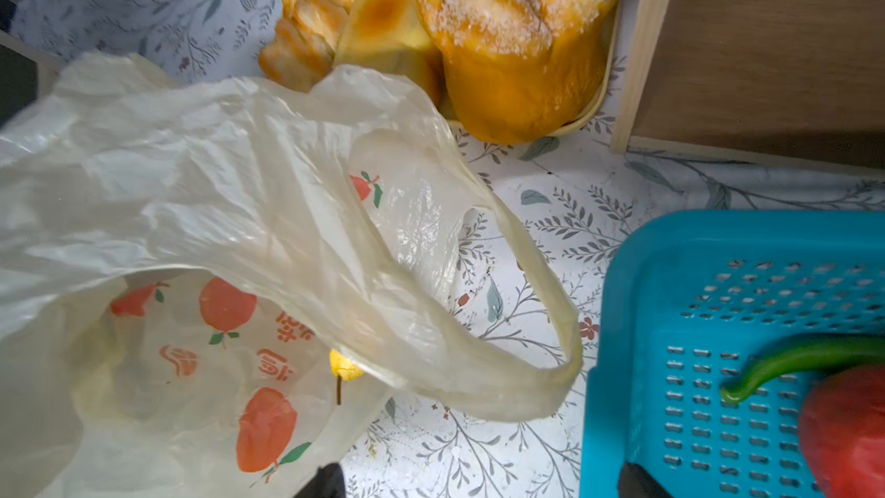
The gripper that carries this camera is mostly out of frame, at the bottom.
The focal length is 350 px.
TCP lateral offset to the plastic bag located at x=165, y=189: left 109 mm
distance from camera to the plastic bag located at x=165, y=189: 122 mm
